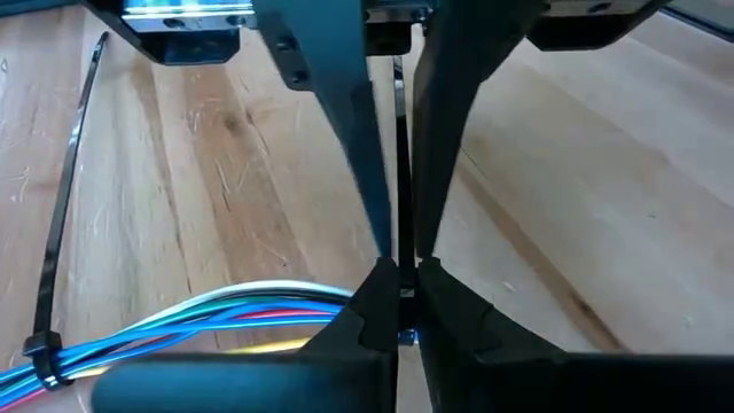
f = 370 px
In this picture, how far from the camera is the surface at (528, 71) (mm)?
241 millimeters, roughly.
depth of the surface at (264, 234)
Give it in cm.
That's 16.3 centimeters.
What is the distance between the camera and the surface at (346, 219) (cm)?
Close to 16.8 centimeters.
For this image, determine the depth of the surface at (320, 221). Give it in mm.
I'd say 167 millimeters.
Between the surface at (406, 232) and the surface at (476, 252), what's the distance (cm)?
Estimated: 5.1 centimeters.
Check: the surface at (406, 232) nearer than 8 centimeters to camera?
no
